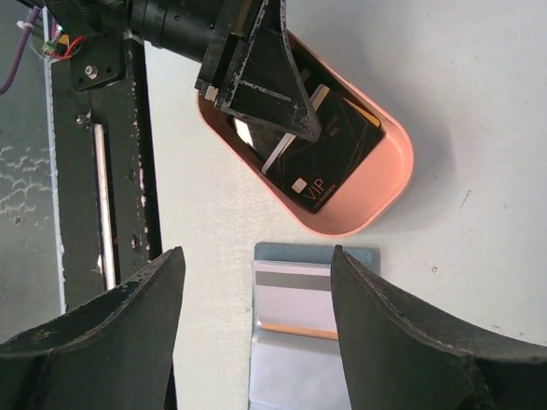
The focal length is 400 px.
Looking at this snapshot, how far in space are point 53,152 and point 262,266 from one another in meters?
0.296

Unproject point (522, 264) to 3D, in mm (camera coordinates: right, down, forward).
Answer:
(177, 42, 290)

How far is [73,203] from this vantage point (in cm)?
44.0

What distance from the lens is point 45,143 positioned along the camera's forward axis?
0.463 metres

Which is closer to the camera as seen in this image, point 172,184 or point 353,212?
point 353,212

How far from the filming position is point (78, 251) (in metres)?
0.433

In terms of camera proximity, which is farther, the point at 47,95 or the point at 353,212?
the point at 47,95

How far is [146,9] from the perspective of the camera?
261mm

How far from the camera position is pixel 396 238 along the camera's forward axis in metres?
0.321

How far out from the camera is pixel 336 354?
12.64 inches

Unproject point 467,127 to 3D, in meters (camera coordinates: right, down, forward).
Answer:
(0.146, -0.059, 0.308)

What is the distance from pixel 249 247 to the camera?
366 millimetres

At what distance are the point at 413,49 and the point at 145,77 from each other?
27.1 centimetres

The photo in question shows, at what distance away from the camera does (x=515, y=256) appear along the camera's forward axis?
29.1 cm

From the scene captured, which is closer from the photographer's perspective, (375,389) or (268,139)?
(375,389)

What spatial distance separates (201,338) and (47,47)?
37.6 cm

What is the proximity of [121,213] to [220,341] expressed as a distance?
16.9 centimetres
